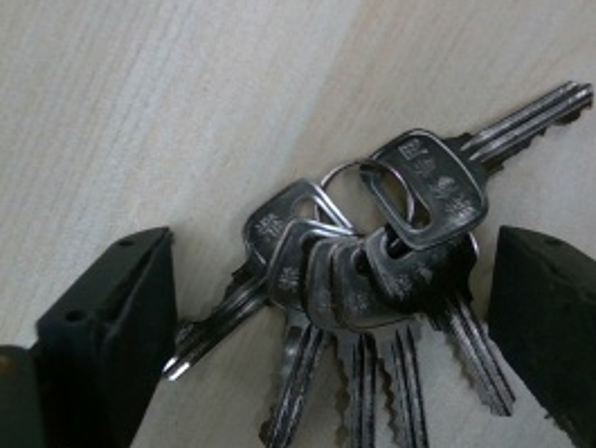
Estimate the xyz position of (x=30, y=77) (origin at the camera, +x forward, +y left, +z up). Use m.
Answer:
(0.101, 0.056, 0.031)

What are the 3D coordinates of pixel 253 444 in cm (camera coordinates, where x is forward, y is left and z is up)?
(10.7, 1.0, -4.9)

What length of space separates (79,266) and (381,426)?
2.92 inches

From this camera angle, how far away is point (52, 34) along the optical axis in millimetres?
101

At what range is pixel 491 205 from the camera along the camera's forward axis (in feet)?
0.34

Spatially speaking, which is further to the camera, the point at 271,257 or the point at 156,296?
the point at 271,257

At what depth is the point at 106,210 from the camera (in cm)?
10.3

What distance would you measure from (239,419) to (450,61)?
8.9 cm

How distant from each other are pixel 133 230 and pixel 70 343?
0.04 m

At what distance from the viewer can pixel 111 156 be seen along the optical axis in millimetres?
102

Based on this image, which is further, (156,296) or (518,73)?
(518,73)

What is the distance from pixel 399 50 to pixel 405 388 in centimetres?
7.2

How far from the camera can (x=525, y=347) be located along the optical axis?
0.08 metres

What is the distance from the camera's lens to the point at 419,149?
0.10 m

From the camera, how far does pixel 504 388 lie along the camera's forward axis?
0.11 m

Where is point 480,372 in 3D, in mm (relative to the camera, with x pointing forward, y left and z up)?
(106, -40, -32)

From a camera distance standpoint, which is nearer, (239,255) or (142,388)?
(142,388)

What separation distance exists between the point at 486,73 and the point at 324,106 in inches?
1.37

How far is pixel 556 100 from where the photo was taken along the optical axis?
101 mm

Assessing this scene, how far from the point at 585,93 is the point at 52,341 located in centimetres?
10.8

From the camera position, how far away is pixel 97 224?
4.07 inches
